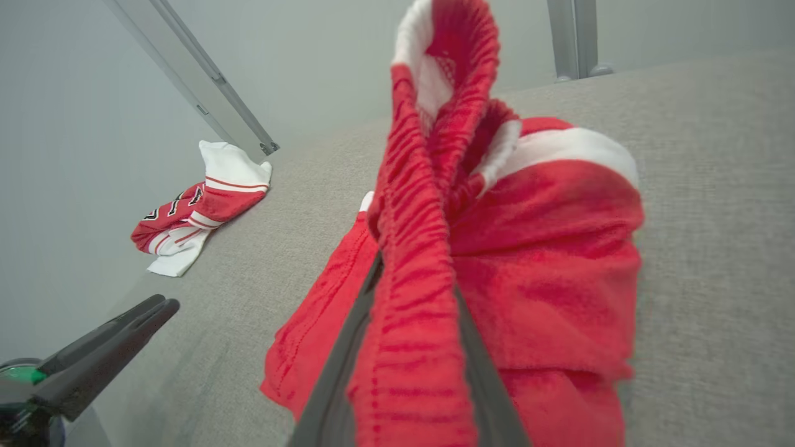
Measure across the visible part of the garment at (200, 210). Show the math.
True size ≈ 21.3 cm
Edges: (154, 272), (244, 153)
Size in pixels = √((244 − 154)² + (272 − 153)²) = 149 px
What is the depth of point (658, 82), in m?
0.244
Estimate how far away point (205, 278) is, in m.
0.335
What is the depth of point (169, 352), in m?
0.283
